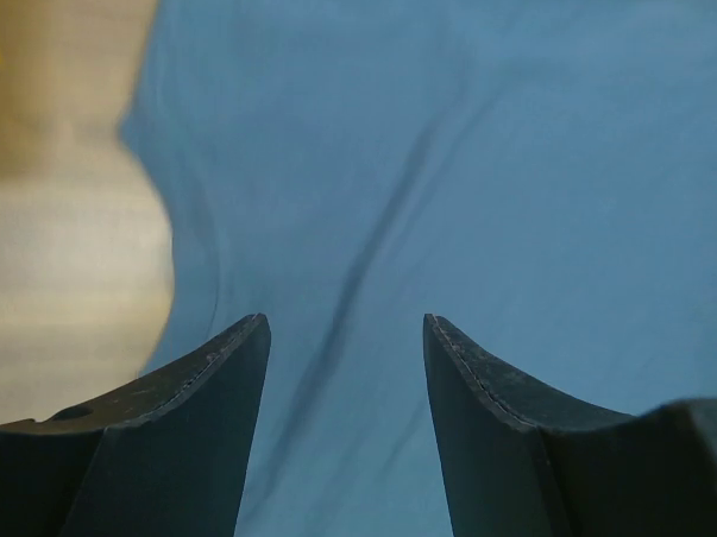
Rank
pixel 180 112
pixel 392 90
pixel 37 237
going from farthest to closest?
1. pixel 392 90
2. pixel 180 112
3. pixel 37 237

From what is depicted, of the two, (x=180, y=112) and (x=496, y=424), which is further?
(x=180, y=112)

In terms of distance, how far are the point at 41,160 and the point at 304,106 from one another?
14.9 cm

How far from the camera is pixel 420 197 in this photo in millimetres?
315

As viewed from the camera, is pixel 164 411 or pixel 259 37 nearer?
pixel 164 411

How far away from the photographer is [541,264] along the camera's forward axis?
1.131 ft

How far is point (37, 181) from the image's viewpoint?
0.806 ft

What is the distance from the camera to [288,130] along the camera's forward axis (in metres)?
0.287

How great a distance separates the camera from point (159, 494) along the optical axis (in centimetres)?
7.2

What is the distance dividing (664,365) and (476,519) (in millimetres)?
382

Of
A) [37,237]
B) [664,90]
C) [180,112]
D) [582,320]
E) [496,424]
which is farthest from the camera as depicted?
[664,90]

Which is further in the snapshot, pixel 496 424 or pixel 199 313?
pixel 199 313

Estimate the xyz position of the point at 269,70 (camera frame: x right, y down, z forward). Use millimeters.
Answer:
(-54, -121, 284)

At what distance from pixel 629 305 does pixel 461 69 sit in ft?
0.754

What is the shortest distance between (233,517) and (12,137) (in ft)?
0.776

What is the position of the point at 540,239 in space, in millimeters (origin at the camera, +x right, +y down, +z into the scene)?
(136, -22, 345)

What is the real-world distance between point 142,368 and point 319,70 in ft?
0.683

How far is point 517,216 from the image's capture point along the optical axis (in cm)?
33.9

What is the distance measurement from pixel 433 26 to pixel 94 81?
21.7 centimetres

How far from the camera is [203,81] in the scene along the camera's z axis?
27.2cm

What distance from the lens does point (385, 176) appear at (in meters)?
0.307

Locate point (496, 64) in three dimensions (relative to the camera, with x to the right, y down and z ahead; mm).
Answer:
(100, -148, 336)

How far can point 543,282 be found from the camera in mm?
346
